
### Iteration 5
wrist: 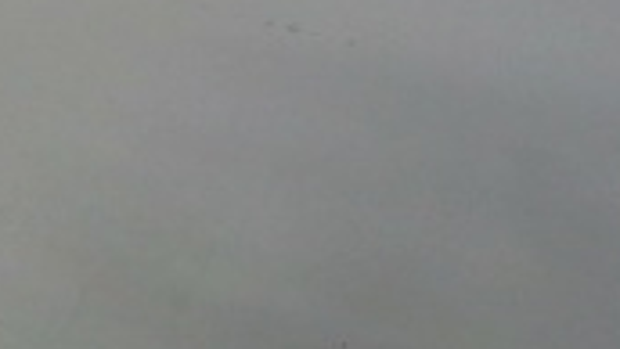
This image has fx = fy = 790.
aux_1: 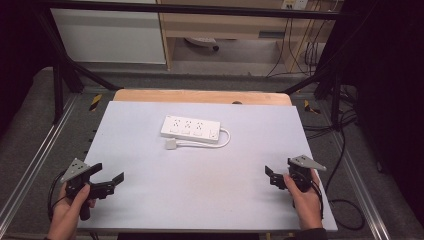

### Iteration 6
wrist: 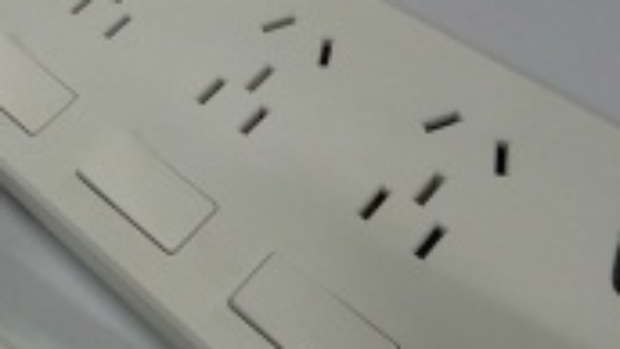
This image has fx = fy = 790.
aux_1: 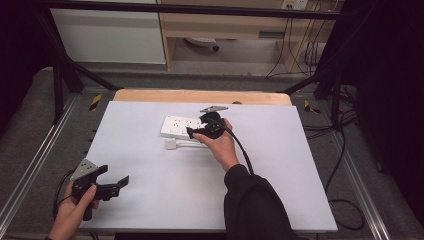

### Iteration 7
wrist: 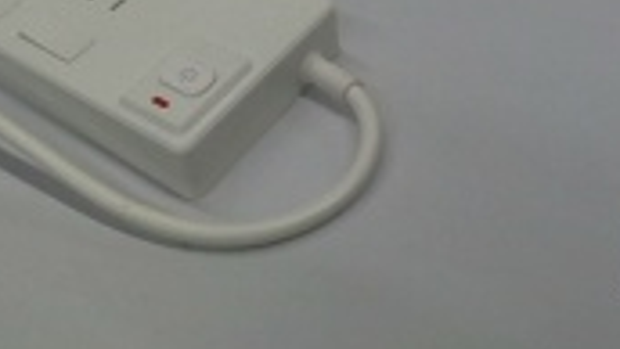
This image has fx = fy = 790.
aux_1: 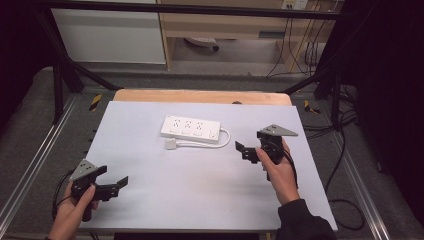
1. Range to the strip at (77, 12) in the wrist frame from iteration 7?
28.4 centimeters or so.
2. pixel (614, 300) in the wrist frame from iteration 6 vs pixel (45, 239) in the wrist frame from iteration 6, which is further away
Pixel (45, 239) in the wrist frame from iteration 6 is more distant.
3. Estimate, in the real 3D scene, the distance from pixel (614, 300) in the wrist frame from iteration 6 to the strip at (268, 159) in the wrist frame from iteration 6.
Roughly 6.7 centimeters.
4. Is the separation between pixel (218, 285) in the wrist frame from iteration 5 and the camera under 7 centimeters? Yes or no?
no
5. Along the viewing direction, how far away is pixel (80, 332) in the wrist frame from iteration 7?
22.8 centimeters.
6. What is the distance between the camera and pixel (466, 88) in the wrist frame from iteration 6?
Looks like 16.6 centimeters.
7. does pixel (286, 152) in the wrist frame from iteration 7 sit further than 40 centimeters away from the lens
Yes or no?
no
